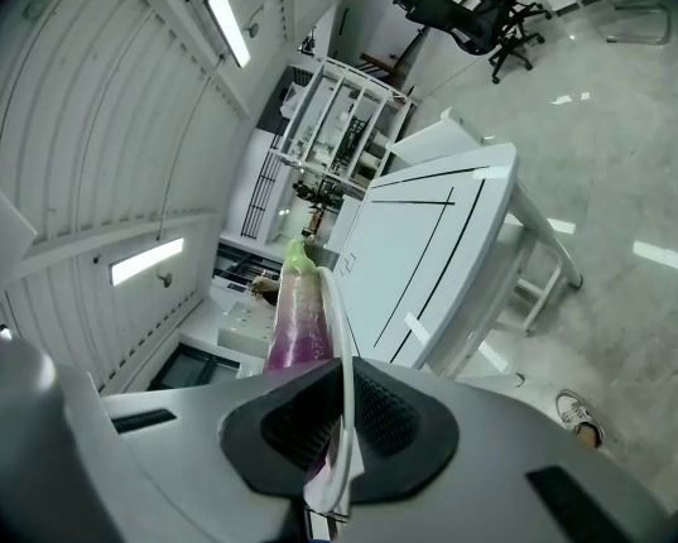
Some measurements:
What's the distance from my viewpoint to the eggplant located at (296, 312)? Tell me briefly.

Roughly 0.13 m.

Say whether the point at (201, 277) sits closer to the lens than the point at (222, 149) does. (yes/no)

No.

Checking: how far is the point at (246, 313) from the eggplant located at (296, 312)? Answer in a sentence.

I'd say 3.78 m.

Camera distance of the point at (246, 313)? Answer in a sentence.

I'd say 3.40 m.

